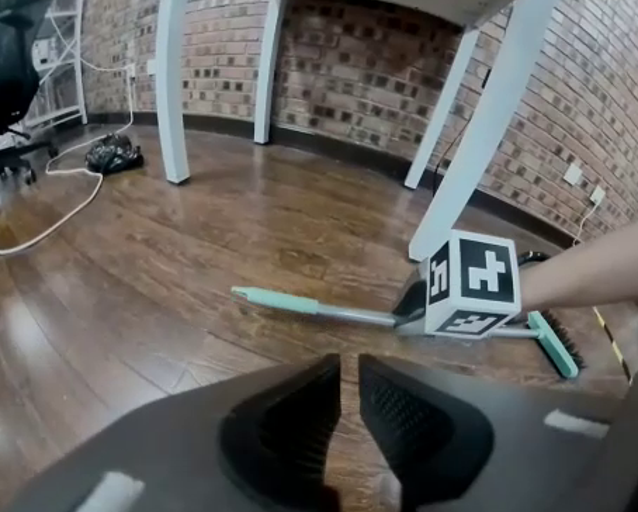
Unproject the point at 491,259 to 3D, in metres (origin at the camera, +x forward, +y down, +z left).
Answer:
(0.141, 0.004, -0.141)

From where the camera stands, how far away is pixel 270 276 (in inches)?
15.66

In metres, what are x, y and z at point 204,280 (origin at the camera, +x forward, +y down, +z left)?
(0.367, 0.045, 0.208)

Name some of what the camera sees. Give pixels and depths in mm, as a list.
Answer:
- broom [307, 308]: 302 mm

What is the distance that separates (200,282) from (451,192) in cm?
50.8

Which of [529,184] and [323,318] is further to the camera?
[529,184]

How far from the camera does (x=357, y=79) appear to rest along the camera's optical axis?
2.337ft

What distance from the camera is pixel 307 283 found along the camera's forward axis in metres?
0.397

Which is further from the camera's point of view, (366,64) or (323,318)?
(366,64)

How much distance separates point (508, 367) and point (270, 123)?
49.30 inches

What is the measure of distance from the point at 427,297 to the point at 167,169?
744 mm

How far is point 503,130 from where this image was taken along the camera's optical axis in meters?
0.251

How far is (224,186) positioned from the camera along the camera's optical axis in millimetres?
619

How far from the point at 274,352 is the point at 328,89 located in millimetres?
987

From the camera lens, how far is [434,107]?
2.234 ft

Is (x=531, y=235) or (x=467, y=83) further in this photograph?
(x=531, y=235)

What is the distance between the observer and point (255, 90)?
0.853 meters

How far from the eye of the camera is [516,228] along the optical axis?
810 millimetres
